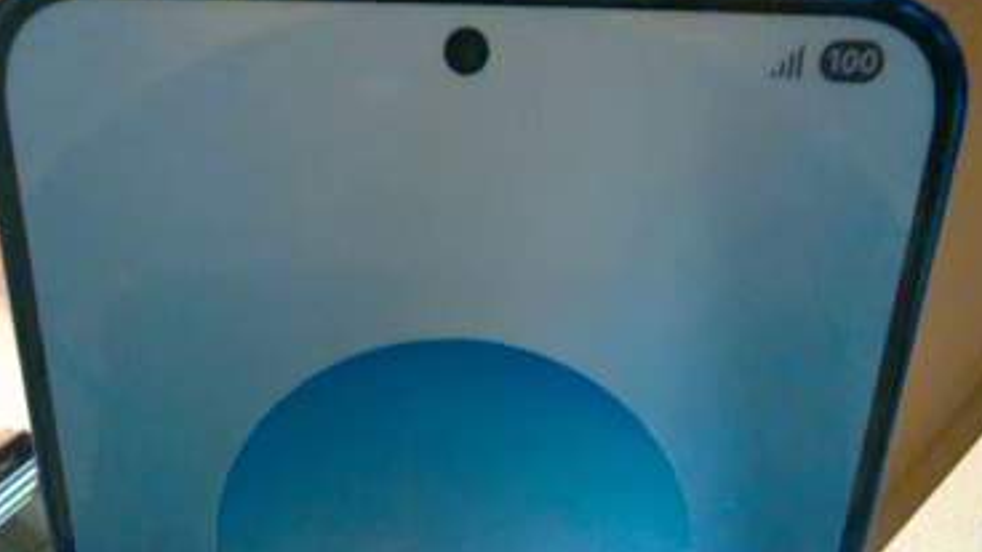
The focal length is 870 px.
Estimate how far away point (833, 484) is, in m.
0.078
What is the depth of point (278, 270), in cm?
7.2
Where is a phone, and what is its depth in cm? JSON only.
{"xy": [470, 238], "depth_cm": 7.1}
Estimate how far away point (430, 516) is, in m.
0.080
